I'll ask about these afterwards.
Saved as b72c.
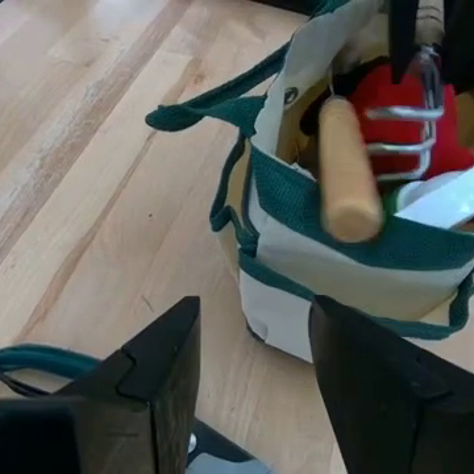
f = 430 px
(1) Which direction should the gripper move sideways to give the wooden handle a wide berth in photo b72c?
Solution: Left.
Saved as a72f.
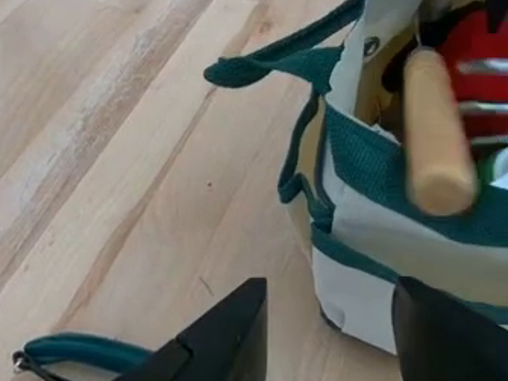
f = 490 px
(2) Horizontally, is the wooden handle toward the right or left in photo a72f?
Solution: Right.
